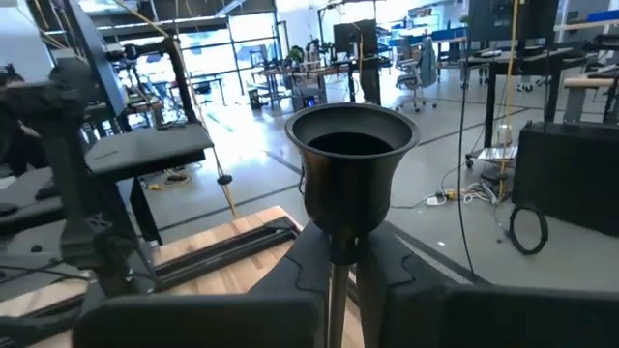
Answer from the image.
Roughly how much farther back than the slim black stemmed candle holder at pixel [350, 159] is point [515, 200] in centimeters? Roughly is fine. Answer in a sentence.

My estimate is 208 cm.

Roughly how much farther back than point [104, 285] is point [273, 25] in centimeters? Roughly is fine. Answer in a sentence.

My estimate is 493 cm.

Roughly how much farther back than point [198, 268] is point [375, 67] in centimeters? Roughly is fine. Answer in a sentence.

My estimate is 389 cm.

